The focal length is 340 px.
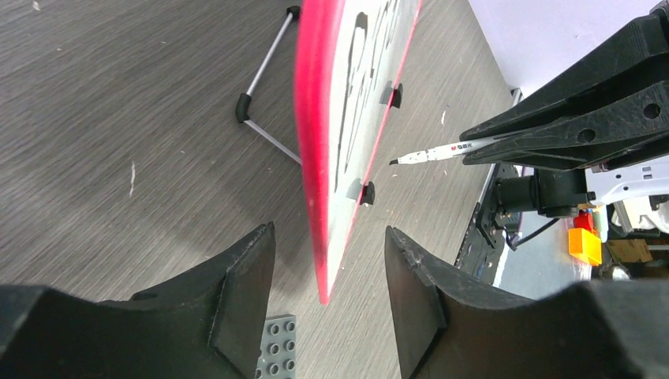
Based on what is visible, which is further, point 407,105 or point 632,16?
point 632,16

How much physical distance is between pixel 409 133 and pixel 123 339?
459 mm

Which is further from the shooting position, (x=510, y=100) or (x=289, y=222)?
(x=510, y=100)

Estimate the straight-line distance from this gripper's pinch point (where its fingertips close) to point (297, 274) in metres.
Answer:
0.19

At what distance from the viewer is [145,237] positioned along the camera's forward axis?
24.3 centimetres

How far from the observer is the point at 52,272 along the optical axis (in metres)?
0.21

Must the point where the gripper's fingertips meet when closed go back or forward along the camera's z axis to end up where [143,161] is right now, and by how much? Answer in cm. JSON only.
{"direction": "forward", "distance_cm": 9.9}

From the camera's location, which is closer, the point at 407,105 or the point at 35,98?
the point at 35,98

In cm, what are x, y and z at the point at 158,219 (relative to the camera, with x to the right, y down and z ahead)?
(-12.9, 2.1, 25.0)

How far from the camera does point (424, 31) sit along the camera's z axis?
53.5 centimetres

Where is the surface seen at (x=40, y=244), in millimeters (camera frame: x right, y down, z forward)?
(-178, 32, 205)

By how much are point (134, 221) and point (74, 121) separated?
0.249ft

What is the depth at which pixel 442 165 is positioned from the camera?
0.52 m

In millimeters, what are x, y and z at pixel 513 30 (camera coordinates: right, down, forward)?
(359, -323, 677)

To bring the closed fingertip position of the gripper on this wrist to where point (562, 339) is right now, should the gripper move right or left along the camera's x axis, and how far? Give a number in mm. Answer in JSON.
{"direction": "right", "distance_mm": 28}

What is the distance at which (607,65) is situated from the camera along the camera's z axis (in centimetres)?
18.6

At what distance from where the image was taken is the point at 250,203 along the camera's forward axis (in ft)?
0.99

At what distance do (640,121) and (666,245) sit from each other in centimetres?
506.9

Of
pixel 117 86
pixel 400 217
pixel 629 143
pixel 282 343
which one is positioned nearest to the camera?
pixel 629 143

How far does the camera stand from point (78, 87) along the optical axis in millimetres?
227

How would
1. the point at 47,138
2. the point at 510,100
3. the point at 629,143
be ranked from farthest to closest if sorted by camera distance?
the point at 510,100
the point at 47,138
the point at 629,143

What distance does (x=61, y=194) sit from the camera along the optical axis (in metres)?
0.21

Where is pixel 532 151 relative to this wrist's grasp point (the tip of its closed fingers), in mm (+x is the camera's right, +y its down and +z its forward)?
(142, -46, 89)

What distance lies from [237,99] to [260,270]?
0.23 metres

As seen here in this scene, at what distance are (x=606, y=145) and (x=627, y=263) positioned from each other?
16.468 ft

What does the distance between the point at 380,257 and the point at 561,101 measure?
25.1 centimetres

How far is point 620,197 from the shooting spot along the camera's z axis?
1.528ft
